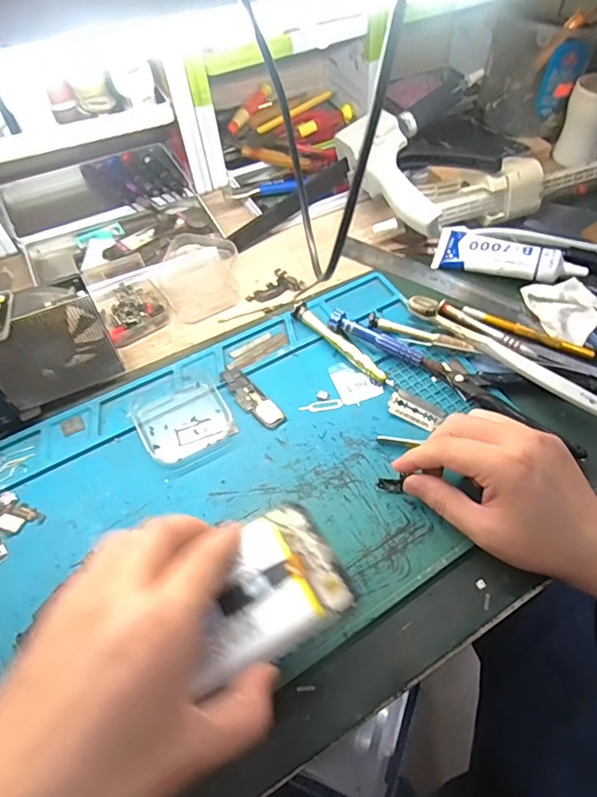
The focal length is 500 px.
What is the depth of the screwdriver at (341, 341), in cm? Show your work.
Opposite edges: (295, 307), (391, 386)
Actual size across the line of sight ≈ 10.4 cm
Apparent size = √((391 − 295)² + (386 − 307)²) = 124 px
Distance = focal length × actual size ÷ apparent size = 500 × 10.4 ÷ 124 = 41.9 cm
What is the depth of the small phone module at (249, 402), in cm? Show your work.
Opposite edges: (222, 371), (279, 426)
Actual size across the line of sight ≈ 6.2 cm
Apparent size = √((279 − 222)² + (426 − 371)²) = 79 px
Distance = focal length × actual size ÷ apparent size = 500 × 6.2 ÷ 79 = 39.2 cm
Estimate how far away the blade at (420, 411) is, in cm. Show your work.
Opposite edges: (390, 396), (442, 422)
Actual size across the line of sight ≈ 4.6 cm
Apparent size = √((442 − 390)² + (422 − 396)²) = 58 px
Distance = focal length × actual size ÷ apparent size = 500 × 4.6 ÷ 58 = 39.7 cm
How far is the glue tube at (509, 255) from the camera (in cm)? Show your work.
Opposite edges: (435, 249), (588, 270)
Actual size across the line of sight ≈ 14.7 cm
Apparent size = √((588 − 435)² + (270 − 249)²) = 154 px
Distance = focal length × actual size ÷ apparent size = 500 × 14.7 ÷ 154 = 47.7 cm
